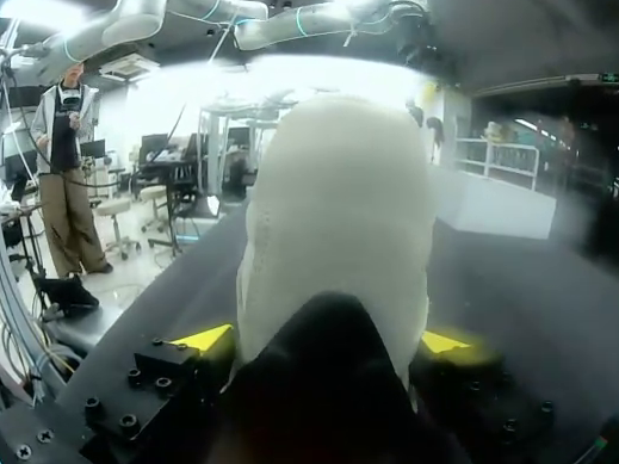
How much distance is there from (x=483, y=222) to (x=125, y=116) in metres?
5.866

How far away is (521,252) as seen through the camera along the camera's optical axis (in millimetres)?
296

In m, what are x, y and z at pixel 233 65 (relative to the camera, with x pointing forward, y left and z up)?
(3.641, 1.401, 2.979)

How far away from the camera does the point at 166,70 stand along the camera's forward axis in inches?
140.30

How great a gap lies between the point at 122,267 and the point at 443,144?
211.72 inches

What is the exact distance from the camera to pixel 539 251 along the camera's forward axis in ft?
1.001

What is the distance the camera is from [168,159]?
174.6 cm

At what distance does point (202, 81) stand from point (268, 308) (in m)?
5.012

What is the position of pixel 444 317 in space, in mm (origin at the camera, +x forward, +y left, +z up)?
(157, -98, -62)

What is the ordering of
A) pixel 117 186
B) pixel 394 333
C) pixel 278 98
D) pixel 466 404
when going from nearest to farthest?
1. pixel 466 404
2. pixel 394 333
3. pixel 278 98
4. pixel 117 186

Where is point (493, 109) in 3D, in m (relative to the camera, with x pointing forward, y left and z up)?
(3.739, -3.751, 2.620)

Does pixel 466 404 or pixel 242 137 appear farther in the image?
pixel 242 137

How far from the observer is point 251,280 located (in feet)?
0.248

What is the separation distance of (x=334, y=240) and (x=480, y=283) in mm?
217

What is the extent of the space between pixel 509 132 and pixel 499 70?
50.01 inches

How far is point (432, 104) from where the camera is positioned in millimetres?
4172

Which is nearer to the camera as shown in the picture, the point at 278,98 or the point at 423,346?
the point at 423,346

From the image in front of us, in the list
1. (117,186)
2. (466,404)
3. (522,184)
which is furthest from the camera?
(117,186)

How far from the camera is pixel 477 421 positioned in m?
0.041

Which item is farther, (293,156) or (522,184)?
(522,184)

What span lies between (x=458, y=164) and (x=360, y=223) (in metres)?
5.336

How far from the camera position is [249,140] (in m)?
3.513

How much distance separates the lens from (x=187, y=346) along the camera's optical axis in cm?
7.6
